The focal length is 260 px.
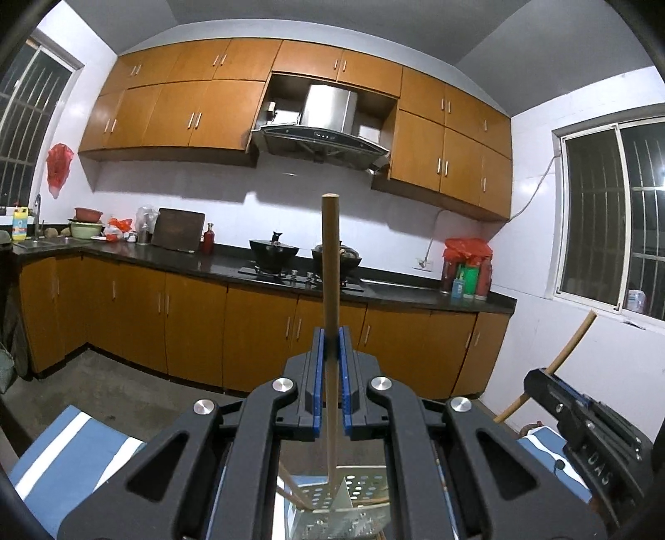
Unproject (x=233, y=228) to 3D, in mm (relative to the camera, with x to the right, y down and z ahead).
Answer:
(-725, -304, 1794)

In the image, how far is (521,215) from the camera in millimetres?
1585

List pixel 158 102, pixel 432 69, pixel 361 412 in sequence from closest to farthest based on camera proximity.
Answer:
pixel 361 412
pixel 158 102
pixel 432 69

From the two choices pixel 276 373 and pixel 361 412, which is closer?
pixel 361 412

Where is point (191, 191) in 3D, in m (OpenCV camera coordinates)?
(-1.086, -0.608, 1.714)

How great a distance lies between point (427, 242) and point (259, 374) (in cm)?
161.3

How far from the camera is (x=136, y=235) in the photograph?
62.32 inches

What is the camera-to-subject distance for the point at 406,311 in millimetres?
1441

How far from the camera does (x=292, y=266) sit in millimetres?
1652

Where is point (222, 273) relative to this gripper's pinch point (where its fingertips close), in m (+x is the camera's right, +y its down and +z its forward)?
(-0.590, -0.013, 1.169)

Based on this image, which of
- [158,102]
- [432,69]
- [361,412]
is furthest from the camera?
[432,69]

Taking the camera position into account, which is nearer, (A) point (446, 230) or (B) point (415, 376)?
(B) point (415, 376)

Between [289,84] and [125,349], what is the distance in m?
2.159

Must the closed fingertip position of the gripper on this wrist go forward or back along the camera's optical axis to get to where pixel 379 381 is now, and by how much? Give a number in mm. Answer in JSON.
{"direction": "back", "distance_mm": 55}

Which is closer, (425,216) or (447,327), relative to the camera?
(447,327)

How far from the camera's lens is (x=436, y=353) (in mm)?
1510

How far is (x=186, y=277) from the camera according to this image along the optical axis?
4.063 ft

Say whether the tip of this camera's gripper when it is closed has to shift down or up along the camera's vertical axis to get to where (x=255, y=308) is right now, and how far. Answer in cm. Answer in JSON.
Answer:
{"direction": "down", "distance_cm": 17.0}

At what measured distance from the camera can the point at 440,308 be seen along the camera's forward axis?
4.831 feet

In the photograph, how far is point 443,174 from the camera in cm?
158.8

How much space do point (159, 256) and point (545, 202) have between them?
267.5cm

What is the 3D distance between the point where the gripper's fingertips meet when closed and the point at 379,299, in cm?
130.1

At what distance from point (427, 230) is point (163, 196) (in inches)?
86.05

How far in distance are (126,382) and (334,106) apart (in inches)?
89.32

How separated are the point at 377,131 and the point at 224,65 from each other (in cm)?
131.8

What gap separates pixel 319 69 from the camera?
4.513ft

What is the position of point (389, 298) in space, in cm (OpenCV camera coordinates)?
(33.2, 16.6, 144.5)
